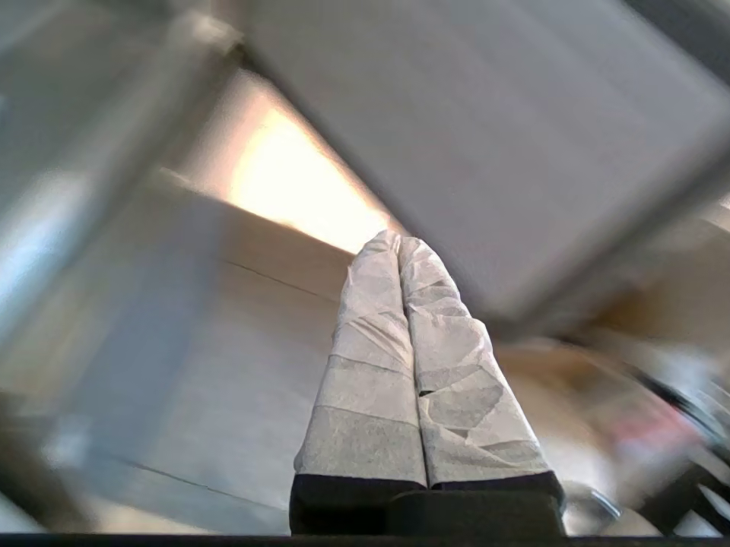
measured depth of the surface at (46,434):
40.0 cm.
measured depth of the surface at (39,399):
41.2 cm.
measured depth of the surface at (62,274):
41.8 cm.
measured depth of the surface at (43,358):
42.0 cm.
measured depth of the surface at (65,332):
44.3 cm.
